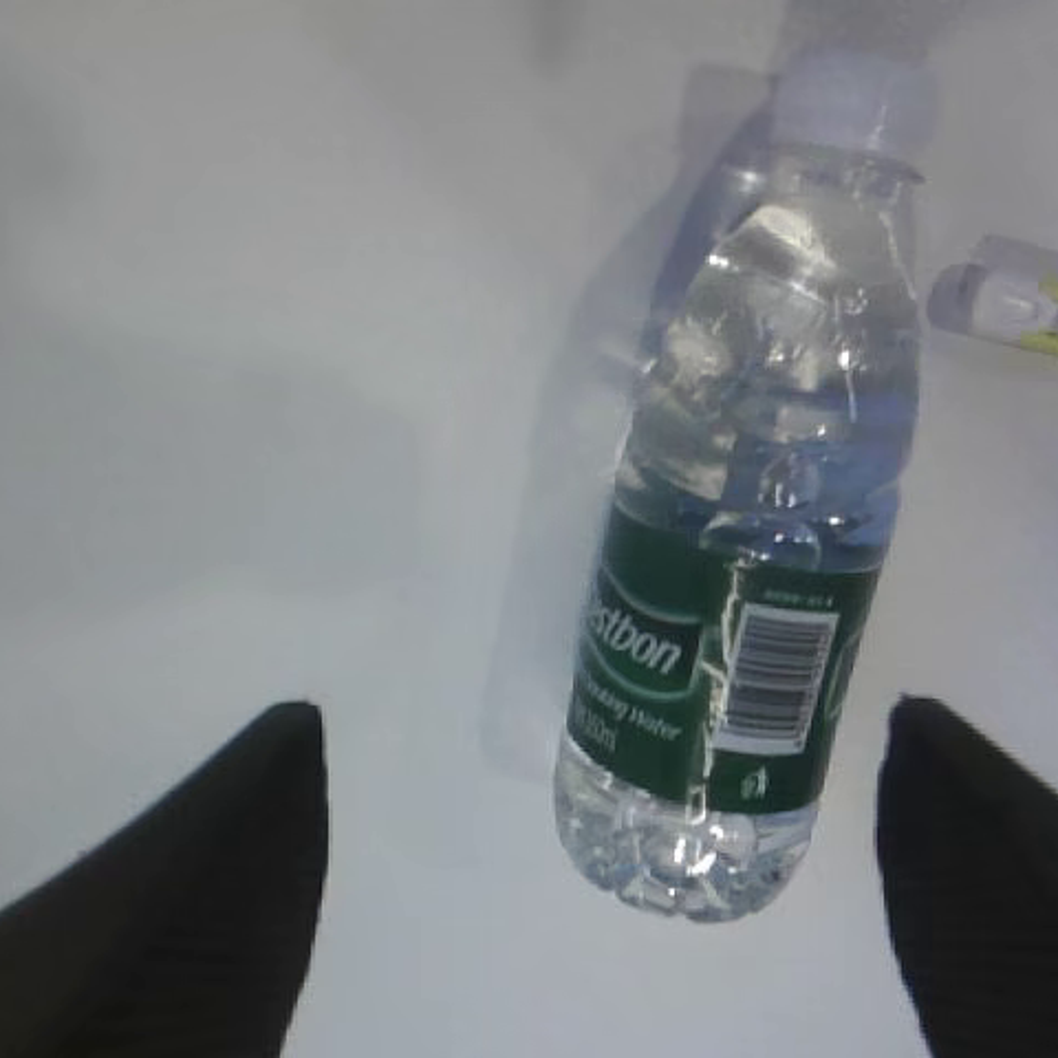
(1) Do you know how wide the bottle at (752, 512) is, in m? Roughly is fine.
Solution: About 0.06 metres across.
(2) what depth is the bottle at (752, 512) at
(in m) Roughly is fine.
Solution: It's 0.22 metres away.
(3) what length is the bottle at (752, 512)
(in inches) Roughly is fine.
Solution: Roughly 8 inches.
